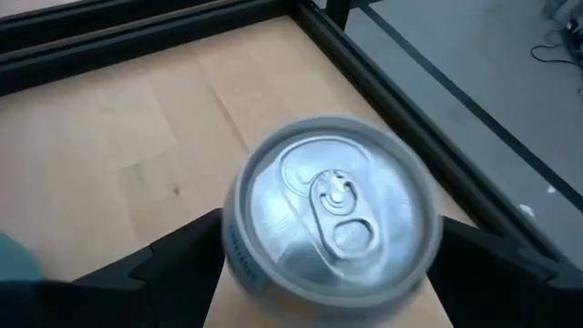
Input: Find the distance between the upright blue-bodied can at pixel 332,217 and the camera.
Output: 7.8 centimetres
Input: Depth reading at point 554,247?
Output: 19.3 centimetres
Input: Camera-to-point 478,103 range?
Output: 142.6 centimetres
